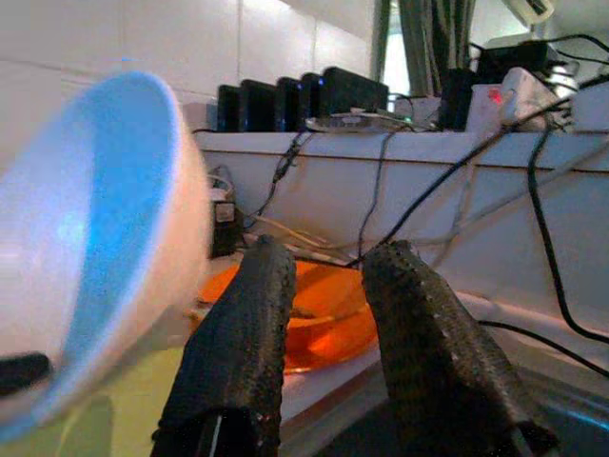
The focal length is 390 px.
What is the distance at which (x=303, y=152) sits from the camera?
64.7cm

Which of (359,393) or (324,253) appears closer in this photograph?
(359,393)

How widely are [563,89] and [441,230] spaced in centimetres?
23.0

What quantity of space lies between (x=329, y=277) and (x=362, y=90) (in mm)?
402

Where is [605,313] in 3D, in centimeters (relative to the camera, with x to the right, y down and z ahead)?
(30.9, 9.4, 39.2)

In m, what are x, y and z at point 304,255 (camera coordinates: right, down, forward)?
(0.000, 0.057, 0.661)

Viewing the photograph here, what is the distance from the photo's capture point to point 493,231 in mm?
459

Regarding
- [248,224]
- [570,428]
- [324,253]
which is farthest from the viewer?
[248,224]

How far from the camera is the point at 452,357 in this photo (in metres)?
0.062

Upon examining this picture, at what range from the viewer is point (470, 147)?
1.482 feet

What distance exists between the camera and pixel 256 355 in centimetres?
6.1

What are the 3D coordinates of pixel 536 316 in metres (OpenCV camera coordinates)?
(0.268, 0.109, 0.441)

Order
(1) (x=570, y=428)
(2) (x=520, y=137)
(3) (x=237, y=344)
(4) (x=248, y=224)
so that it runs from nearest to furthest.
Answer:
(3) (x=237, y=344) < (1) (x=570, y=428) < (2) (x=520, y=137) < (4) (x=248, y=224)

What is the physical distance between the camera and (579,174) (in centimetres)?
38.9

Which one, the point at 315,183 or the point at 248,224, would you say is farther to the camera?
the point at 248,224

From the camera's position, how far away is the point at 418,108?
37.16 inches

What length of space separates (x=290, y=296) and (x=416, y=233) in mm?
466

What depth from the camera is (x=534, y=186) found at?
379 millimetres

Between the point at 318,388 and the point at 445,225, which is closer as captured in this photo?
the point at 318,388

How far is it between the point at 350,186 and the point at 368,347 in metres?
0.257

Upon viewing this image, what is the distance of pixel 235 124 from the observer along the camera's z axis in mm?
876

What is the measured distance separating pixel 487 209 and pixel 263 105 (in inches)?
21.22

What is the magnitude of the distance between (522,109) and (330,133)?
0.264m
